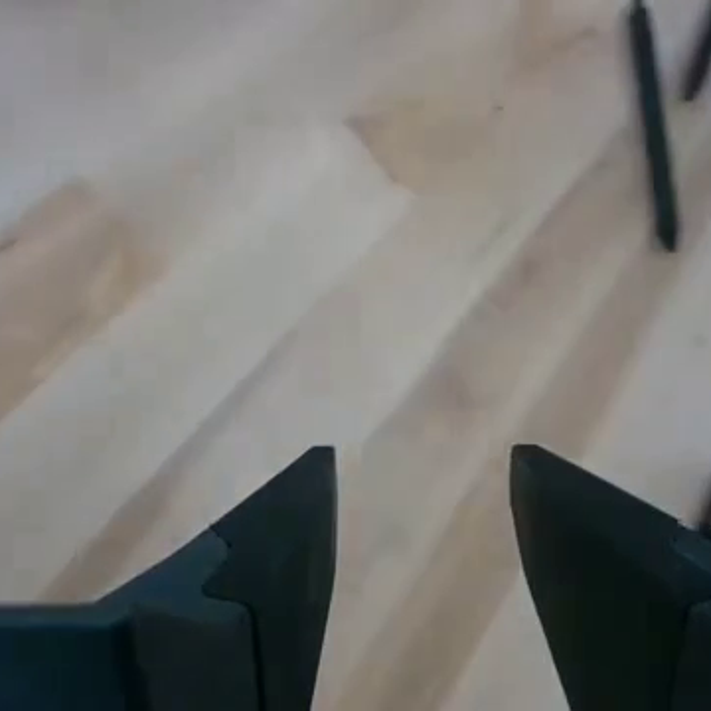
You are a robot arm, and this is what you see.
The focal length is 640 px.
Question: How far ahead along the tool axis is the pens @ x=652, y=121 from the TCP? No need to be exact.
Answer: approx. 25 centimetres

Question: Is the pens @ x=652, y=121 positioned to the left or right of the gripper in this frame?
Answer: right

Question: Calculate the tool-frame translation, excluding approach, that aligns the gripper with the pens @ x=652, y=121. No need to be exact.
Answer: 13 centimetres to the right, then 6 centimetres up

